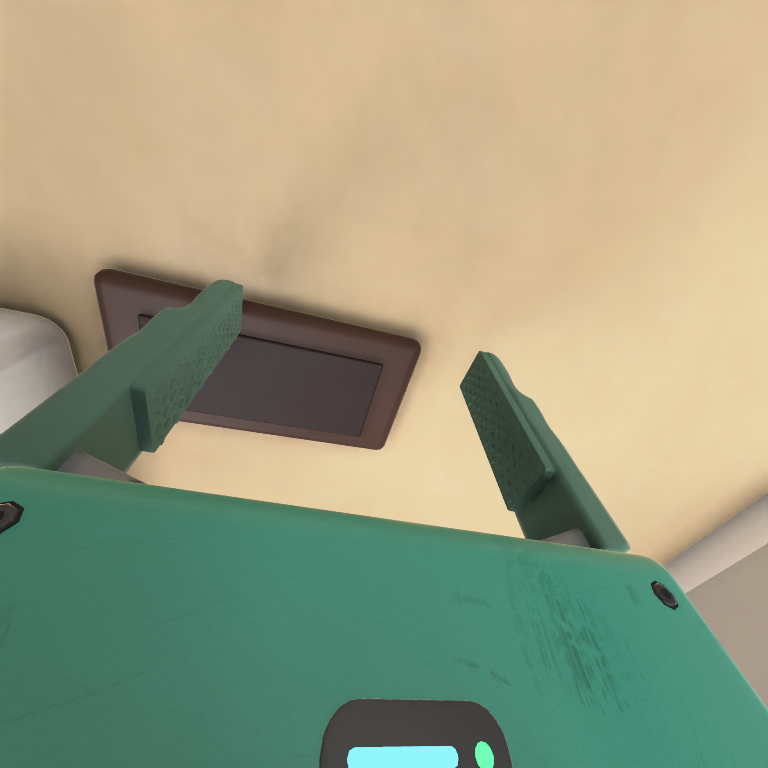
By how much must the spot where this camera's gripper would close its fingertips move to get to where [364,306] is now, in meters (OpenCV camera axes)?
(-0.001, -0.022, 0.027)

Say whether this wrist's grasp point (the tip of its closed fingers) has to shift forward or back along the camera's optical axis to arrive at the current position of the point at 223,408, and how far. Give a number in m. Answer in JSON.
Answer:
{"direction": "forward", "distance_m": 0.038}

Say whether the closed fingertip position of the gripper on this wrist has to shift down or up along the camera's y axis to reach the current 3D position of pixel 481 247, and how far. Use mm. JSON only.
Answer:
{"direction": "up", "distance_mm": 49}

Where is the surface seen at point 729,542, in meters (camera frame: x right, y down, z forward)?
(0.350, 0.161, 0.326)

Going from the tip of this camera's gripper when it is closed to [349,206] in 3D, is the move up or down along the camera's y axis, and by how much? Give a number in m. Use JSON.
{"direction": "up", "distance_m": 0.061}

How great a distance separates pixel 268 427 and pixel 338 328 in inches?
3.10

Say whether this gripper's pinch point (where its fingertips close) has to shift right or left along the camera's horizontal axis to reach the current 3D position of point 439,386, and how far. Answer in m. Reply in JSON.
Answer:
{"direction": "right", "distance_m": 0.044}

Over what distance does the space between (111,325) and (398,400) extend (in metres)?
0.150

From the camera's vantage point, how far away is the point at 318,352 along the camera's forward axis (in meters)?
0.168

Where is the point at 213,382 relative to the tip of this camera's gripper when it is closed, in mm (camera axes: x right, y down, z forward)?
(-83, 18, 28)

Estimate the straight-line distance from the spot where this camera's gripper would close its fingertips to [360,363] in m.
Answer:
0.030

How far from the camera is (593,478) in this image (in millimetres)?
272

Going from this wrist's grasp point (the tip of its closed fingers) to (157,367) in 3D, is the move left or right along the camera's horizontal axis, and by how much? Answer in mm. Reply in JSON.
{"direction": "left", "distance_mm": 46}

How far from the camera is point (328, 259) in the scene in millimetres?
157

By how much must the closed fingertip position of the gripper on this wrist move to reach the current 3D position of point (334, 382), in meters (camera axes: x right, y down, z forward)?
(-0.019, 0.018, 0.034)

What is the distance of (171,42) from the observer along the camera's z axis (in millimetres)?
113

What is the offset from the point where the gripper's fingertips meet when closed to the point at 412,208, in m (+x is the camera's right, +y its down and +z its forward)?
(0.022, -0.062, 0.003)

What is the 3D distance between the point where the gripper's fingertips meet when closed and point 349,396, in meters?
0.049

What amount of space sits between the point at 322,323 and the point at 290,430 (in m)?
0.074

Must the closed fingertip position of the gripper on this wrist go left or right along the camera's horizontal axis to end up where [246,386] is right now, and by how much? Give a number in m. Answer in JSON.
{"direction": "left", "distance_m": 0.066}
